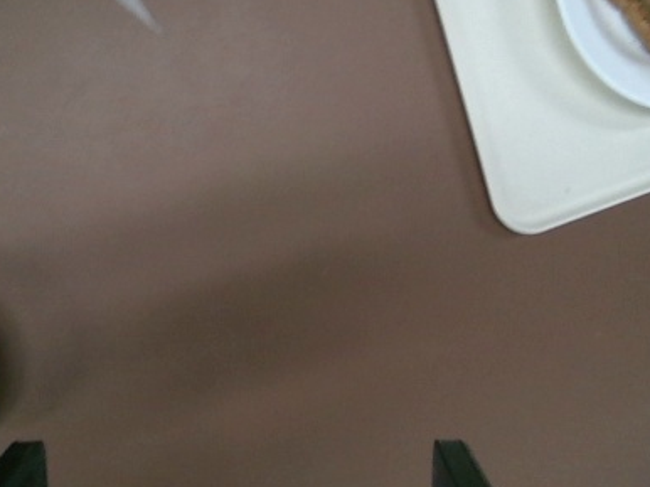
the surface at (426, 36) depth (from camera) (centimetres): 49.1
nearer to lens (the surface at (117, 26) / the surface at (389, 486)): surface at (117, 26)
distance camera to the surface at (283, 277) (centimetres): 50.1
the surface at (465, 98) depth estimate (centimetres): 50.4
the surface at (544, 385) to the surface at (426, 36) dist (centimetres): 30.0
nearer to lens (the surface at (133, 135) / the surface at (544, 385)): surface at (133, 135)
